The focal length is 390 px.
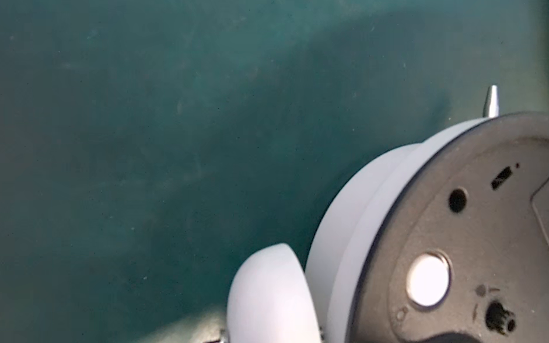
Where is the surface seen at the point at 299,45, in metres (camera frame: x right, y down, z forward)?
(0.009, -0.039, 0.131)

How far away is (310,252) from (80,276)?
68mm

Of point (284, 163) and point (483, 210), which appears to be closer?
point (483, 210)

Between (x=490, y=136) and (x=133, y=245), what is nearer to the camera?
(x=490, y=136)

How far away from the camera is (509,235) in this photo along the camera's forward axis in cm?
10.1

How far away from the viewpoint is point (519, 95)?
6.20 inches

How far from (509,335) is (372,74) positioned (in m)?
0.090

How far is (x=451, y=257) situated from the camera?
9.7cm

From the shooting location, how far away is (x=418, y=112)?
0.145 metres

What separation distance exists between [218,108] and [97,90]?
0.032m

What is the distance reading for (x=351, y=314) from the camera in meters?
0.090

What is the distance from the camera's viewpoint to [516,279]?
102mm

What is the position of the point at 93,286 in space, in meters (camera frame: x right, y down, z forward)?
(-0.050, 0.030, 0.123)

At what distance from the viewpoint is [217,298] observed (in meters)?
0.132

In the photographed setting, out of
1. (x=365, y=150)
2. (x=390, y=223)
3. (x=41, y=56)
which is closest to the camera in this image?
(x=390, y=223)

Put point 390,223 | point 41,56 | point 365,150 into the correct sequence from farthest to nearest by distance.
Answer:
point 365,150, point 41,56, point 390,223

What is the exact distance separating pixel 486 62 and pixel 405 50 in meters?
0.041

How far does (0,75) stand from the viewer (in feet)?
0.372

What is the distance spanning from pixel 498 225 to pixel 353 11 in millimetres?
83

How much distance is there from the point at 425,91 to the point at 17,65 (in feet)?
0.419

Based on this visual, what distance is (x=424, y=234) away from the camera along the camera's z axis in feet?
0.312

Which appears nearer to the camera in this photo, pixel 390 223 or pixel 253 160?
pixel 390 223

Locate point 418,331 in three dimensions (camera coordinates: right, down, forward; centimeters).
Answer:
(3.7, 3.8, 9.5)
